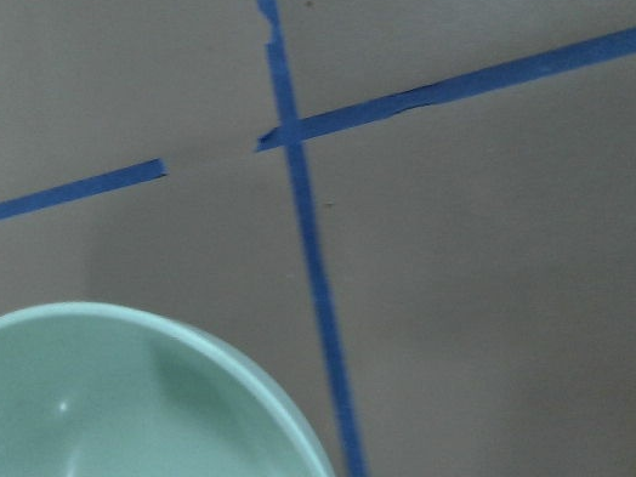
Pixel (39, 187) farther than pixel (148, 470) by?
Options: 103mm | 33mm | 58mm | 182mm
103mm
What's the depth of pixel (21, 18) in this frame?
Options: 318mm | 153mm | 35mm | 74mm
318mm
For this image, determine the depth of pixel (498, 26).
Options: 239mm | 162mm
239mm
If you measured from the camera, would pixel (355, 396) or pixel (152, 436) be closer?
Options: pixel (152, 436) | pixel (355, 396)
pixel (152, 436)
Find the depth of pixel (314, 198).
Options: 263mm | 179mm
263mm
